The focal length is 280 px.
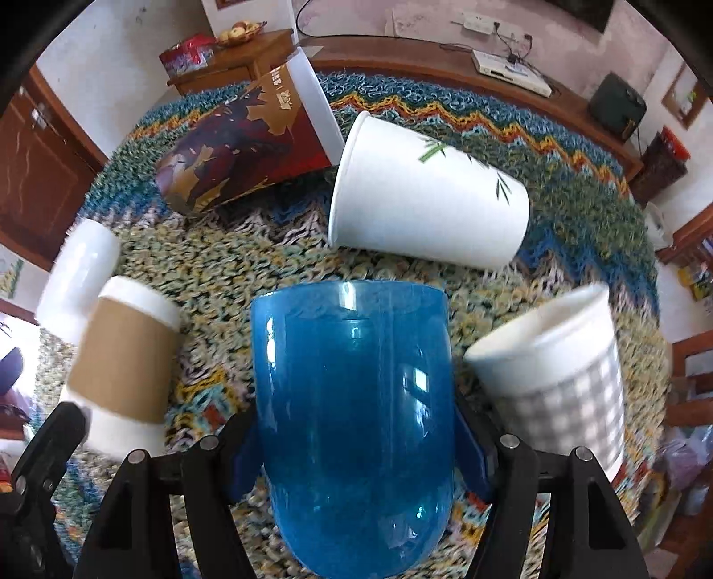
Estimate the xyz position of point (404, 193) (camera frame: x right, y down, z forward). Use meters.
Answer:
(0.018, -0.048, 0.102)

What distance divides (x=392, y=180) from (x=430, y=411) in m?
0.086

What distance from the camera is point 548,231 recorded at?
0.510 ft

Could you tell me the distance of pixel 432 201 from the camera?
0.337 feet

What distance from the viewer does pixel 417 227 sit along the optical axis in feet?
0.362

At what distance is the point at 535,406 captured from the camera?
0.260 ft

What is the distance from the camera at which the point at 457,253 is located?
0.121 meters

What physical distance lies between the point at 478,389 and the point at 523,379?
55mm

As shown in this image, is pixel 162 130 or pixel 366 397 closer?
pixel 366 397

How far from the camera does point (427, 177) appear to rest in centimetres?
9.9

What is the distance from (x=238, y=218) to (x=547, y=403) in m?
0.198

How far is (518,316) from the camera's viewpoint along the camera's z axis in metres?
0.140

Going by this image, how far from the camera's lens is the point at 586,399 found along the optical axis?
0.068 m

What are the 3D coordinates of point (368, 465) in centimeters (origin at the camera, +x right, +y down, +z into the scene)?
(0.2, 4.6, 7.4)

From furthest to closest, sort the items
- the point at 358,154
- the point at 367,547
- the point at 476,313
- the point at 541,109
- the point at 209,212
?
the point at 541,109 > the point at 209,212 > the point at 476,313 > the point at 358,154 > the point at 367,547

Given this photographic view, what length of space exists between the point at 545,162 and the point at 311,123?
0.197m

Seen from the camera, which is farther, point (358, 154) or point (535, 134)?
point (535, 134)

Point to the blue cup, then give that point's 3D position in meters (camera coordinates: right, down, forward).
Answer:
(356,427), at (-0.001, 0.033, 0.075)
